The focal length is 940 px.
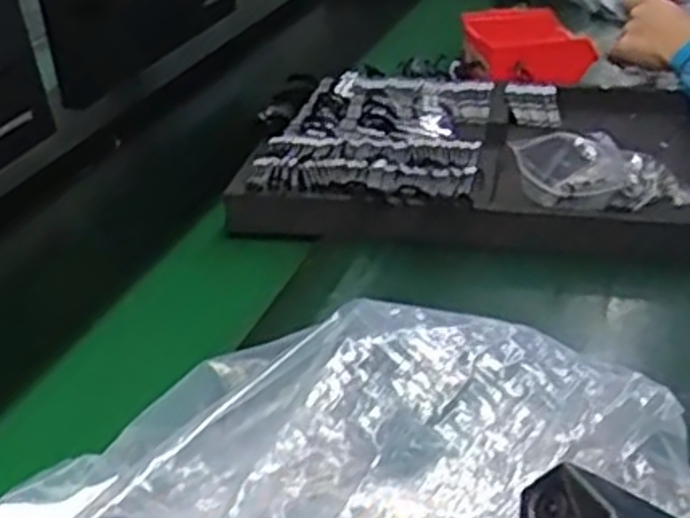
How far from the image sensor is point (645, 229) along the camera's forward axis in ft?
2.446

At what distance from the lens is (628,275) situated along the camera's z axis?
0.737m

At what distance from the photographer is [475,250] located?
29.88 inches

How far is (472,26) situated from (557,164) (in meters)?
0.343

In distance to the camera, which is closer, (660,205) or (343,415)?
(343,415)

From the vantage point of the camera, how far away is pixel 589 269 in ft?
2.452

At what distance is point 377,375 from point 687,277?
46.6 cm

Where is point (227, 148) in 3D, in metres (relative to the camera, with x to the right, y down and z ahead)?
(-0.132, -0.124, 1.062)

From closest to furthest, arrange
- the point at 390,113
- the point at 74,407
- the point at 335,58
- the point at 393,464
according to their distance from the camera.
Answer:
the point at 393,464, the point at 74,407, the point at 390,113, the point at 335,58

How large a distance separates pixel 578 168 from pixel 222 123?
42.6cm

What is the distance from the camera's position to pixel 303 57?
1641 mm

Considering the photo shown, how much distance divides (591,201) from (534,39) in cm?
39.5

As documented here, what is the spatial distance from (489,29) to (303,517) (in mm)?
869

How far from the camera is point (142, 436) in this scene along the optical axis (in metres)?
0.479

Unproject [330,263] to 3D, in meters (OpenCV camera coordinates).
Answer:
(-0.012, 0.003, 0.754)

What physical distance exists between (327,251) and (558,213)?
7.51 inches

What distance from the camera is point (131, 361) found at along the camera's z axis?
2.550ft

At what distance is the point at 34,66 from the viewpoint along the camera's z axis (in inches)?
35.74

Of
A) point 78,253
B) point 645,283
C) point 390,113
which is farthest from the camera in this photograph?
point 78,253

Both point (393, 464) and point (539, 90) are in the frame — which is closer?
point (393, 464)

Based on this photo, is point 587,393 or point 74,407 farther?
point 74,407

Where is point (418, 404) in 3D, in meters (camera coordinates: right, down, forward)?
(0.026, 0.052, 0.335)

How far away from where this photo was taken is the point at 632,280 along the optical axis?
2.392 feet
